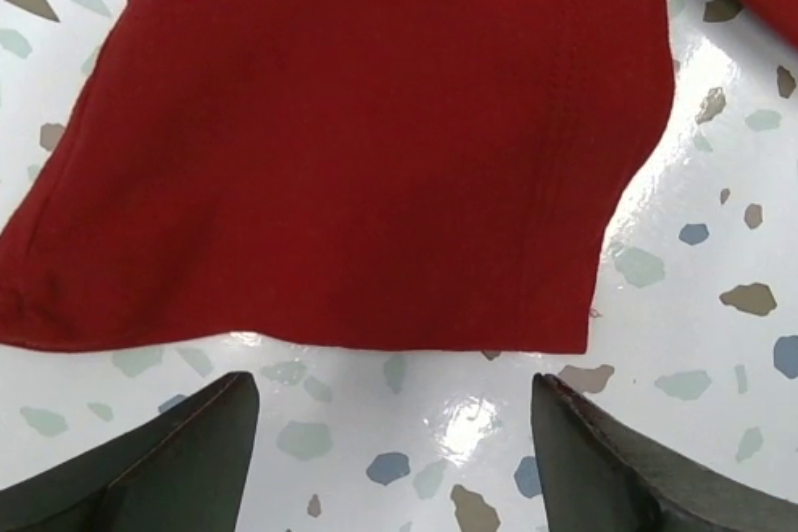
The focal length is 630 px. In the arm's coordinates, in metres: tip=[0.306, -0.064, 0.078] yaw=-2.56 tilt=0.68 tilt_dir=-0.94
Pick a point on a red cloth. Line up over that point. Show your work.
Red cloth: at (368, 116)
Going straight down, the gripper lands at: (407, 326)
Error right in the picture ≈ -0.010 m
Error up in the picture ≈ 0.067 m
Picture right, in the arm's axes = (cos(yaw), sin(yaw)) = (cos(-2.56), sin(-2.56)) = (-0.836, -0.549)
Picture up, in the arm's axes = (-sin(yaw), cos(yaw)) = (0.549, -0.836)
Move = error right × picture right + error up × picture up = -0.010 × (-0.836, -0.549) + 0.067 × (0.549, -0.836) = (0.045, -0.051) m
Goal = tip + move = (0.306, -0.064) + (0.045, -0.051) = (0.351, -0.115) m
Length of the move = √(0.045² + (-0.051)²) = 0.068 m
Already lined up (within 0.02 m)? 0.068 ≥ 0.02, so no
